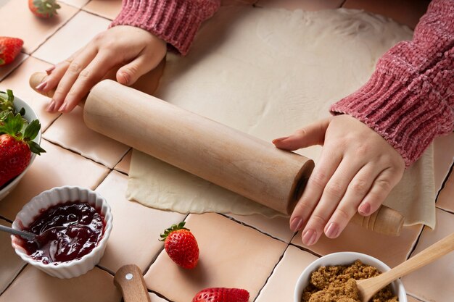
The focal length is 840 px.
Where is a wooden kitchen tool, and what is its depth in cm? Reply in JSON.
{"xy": [210, 149], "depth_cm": 76.8}
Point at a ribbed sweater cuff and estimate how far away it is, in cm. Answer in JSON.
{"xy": [399, 111], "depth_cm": 78.6}
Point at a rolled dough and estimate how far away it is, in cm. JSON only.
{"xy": [273, 95], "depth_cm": 87.6}
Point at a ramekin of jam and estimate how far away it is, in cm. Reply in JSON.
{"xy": [64, 231], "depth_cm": 72.6}
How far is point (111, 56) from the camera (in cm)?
86.0
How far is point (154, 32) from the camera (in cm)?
89.1
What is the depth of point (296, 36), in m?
0.94
